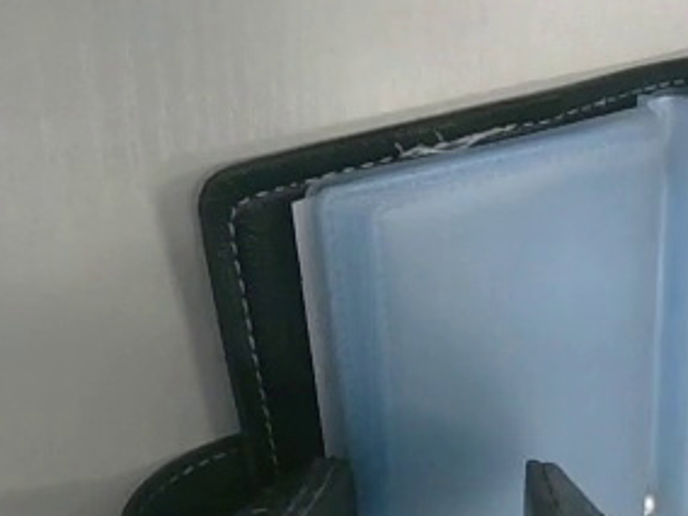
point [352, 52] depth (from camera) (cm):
13
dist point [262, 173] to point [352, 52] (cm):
2
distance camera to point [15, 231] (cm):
12
